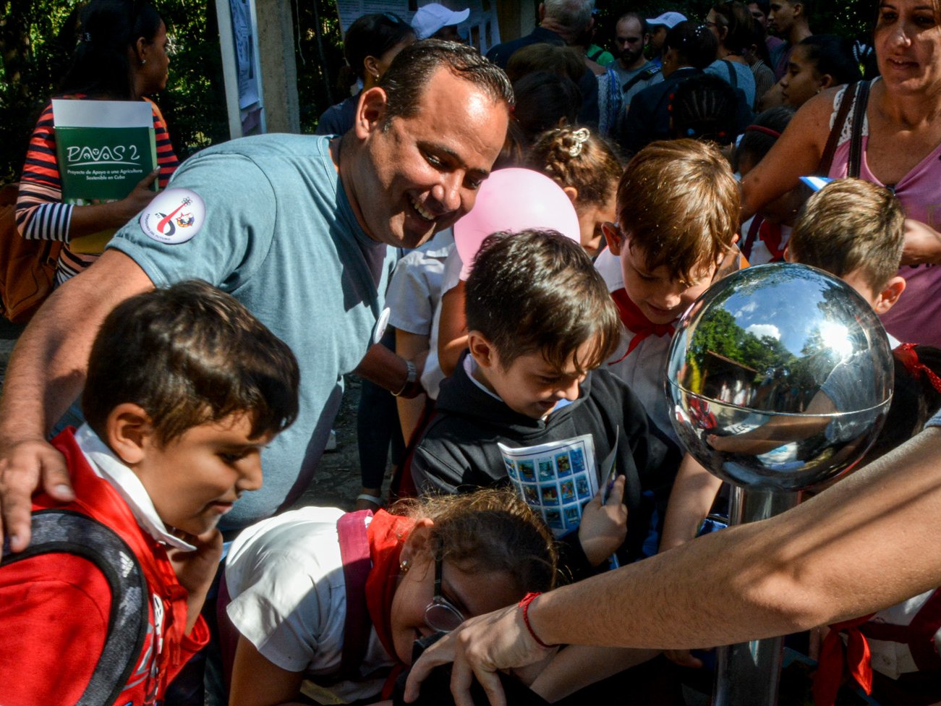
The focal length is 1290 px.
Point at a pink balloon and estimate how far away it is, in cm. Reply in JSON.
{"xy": [513, 211], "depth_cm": 215.3}
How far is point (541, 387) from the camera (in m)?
1.837
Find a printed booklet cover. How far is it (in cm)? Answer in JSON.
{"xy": [101, 154], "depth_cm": 240.1}
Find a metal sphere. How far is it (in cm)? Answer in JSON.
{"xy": [778, 378], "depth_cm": 116.7}
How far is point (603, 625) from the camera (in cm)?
126.3
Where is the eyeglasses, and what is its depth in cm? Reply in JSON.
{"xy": [440, 605], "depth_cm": 154.4}
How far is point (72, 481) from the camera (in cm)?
138.7
